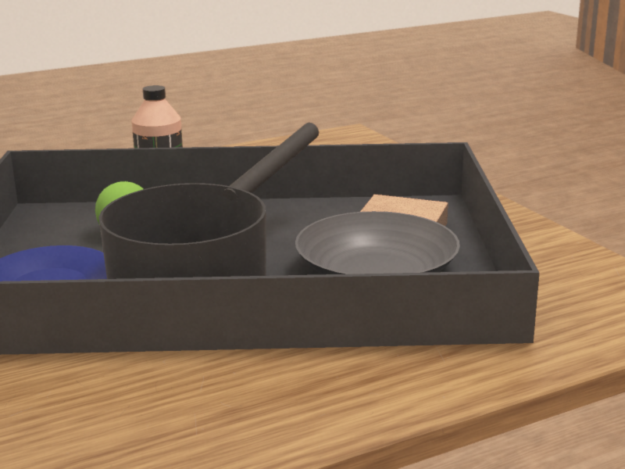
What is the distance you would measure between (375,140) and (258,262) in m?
0.597

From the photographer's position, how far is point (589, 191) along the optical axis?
11.964 feet

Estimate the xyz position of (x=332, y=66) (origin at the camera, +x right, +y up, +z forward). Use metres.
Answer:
(0.113, 0.952, 5.535)

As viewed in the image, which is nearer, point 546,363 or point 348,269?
point 546,363

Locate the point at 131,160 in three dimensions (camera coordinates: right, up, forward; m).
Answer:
(-0.236, 0.096, 1.271)

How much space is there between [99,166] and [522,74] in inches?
171.43

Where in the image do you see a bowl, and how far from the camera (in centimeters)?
(376, 244), 113.1 centimeters

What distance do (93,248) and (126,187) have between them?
81mm

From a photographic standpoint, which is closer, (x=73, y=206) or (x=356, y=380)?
(x=356, y=380)

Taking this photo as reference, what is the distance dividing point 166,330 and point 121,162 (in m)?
0.409

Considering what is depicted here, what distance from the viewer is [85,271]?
107.9 cm

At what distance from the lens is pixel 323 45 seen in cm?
605.2

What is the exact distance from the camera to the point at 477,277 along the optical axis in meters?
0.910

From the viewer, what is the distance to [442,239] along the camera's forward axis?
1.095 metres

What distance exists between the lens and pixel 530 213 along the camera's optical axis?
1247 millimetres

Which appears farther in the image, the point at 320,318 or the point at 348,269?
the point at 348,269

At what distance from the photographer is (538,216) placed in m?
1.237

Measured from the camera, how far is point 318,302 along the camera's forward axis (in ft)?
3.007
